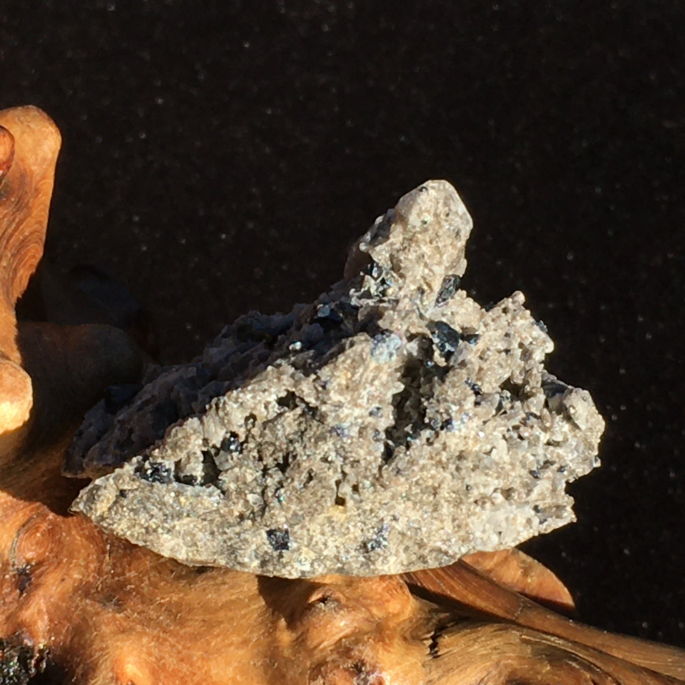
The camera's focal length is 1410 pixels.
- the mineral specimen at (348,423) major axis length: 0.04 m.
